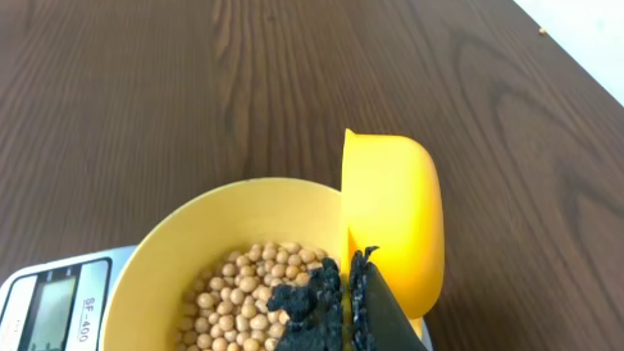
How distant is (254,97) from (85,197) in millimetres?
149

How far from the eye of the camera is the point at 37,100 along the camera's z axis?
0.354 m

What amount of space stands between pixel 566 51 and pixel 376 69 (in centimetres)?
20.8

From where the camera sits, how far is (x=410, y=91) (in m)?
0.367

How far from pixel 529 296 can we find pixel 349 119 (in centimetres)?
18.3

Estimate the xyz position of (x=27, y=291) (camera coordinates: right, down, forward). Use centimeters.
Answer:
(-15.4, 6.2, 23.5)

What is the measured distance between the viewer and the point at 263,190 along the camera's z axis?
0.656 feet

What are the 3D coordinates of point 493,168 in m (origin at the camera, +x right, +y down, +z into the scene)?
(0.140, -0.005, 0.312)

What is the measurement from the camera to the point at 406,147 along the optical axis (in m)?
0.131

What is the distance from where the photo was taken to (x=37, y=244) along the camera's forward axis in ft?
0.894

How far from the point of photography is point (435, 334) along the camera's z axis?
0.778ft

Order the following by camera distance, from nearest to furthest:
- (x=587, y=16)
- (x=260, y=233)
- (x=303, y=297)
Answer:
(x=303, y=297) → (x=260, y=233) → (x=587, y=16)

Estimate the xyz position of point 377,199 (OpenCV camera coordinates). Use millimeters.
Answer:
(19, 7, 119)

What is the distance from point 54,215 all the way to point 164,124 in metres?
0.100

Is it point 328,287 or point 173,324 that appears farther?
point 173,324

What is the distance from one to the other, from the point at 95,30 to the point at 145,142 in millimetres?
178

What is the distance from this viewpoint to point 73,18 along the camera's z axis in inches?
17.04

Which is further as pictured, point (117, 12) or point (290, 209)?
point (117, 12)

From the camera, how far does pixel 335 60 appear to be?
0.393 meters

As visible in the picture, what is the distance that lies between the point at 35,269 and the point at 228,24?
288mm

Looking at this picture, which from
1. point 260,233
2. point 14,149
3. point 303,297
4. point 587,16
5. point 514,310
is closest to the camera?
point 303,297

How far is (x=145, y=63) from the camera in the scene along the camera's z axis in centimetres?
38.7

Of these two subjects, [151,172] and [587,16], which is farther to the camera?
[587,16]
